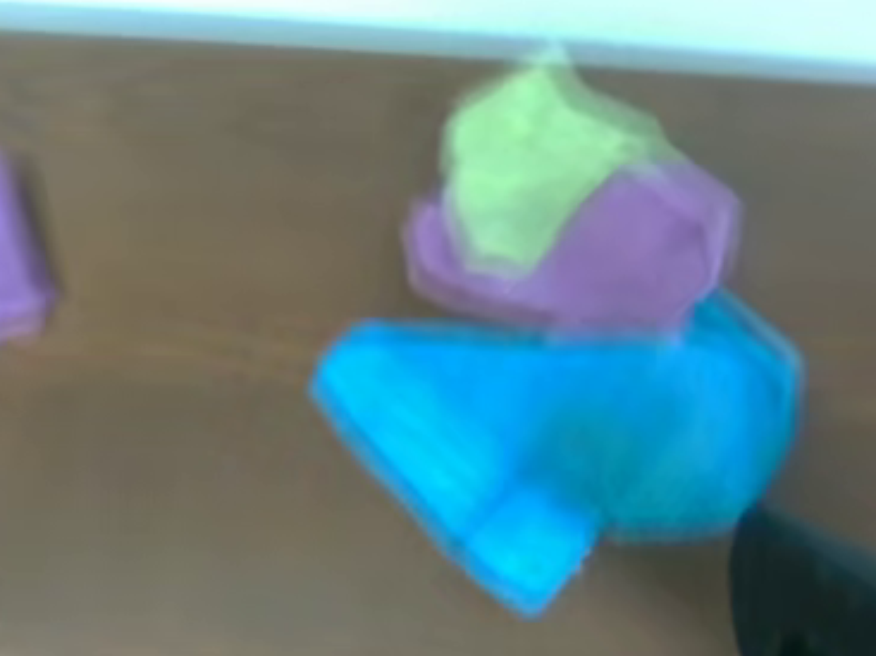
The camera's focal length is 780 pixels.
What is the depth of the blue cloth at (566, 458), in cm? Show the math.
True size ≈ 26.0 cm
Edge pixels: (377, 474), (791, 440)
Apparent size = √((791 - 377)² + (474 - 440)²) = 415 px
Distance from the camera = focal length × true size / apparent size = 780 × 26.0 / 415 = 48.9 cm
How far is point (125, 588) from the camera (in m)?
0.43
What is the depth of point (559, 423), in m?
0.49
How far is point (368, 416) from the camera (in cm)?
49.5
